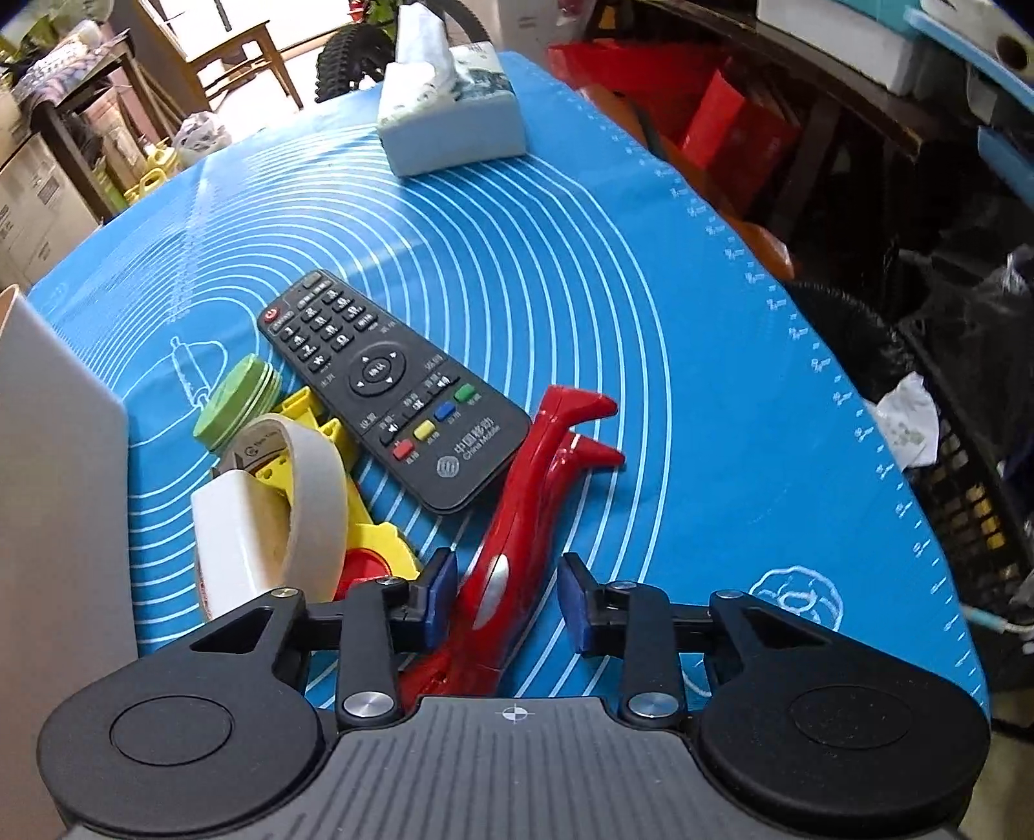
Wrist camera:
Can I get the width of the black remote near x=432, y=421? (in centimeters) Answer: 4.7 cm.
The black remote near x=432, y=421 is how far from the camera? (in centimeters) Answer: 17.5 cm.
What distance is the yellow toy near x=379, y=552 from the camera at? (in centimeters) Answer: 15.3 cm.
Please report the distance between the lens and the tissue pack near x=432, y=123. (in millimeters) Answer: 246 mm.
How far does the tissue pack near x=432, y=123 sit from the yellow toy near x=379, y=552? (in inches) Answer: 10.0 in.
